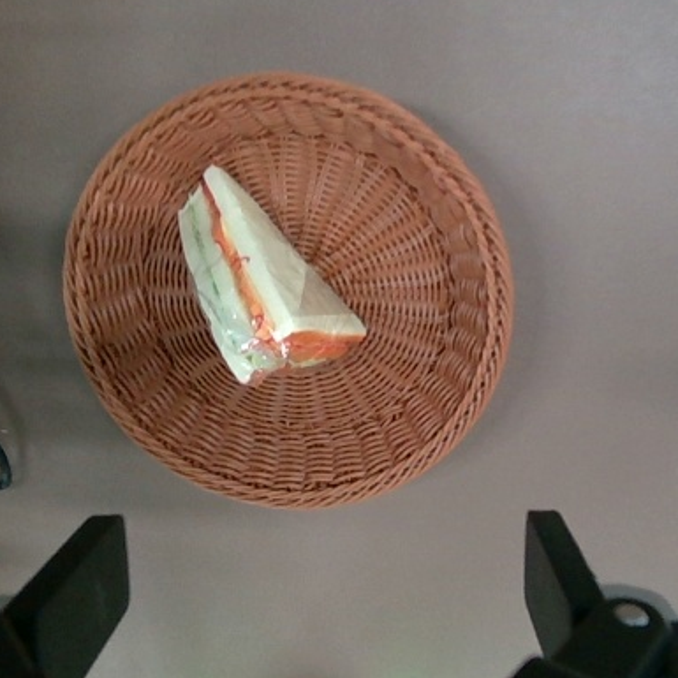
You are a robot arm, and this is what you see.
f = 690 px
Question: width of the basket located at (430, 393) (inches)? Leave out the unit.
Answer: 11.5

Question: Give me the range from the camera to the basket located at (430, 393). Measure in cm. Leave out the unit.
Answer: 48.8

